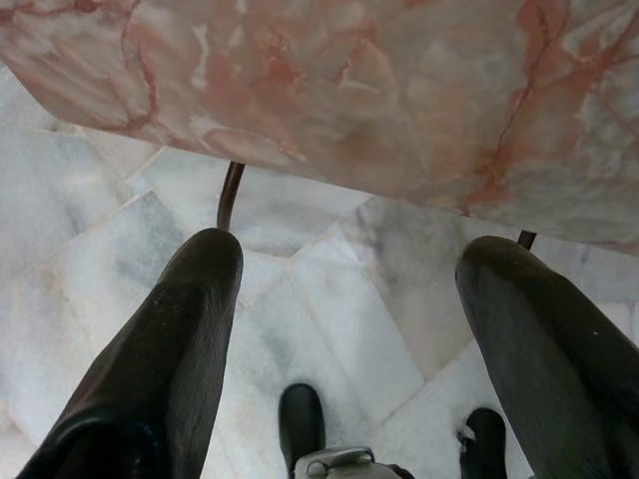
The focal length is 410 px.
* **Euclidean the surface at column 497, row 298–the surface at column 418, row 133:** 313 mm
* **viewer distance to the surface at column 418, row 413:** 661 mm
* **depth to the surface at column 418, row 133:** 371 mm
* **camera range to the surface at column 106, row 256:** 668 mm
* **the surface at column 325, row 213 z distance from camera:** 726 mm
